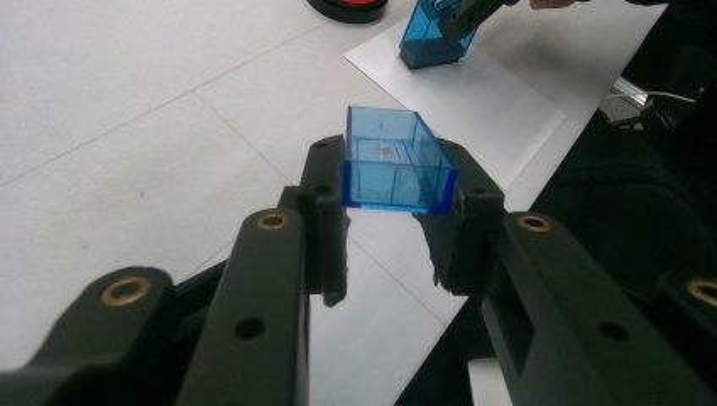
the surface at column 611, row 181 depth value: 0.260 m
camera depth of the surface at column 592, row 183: 0.265 m
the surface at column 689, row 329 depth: 0.060 m
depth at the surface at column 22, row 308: 0.150 m
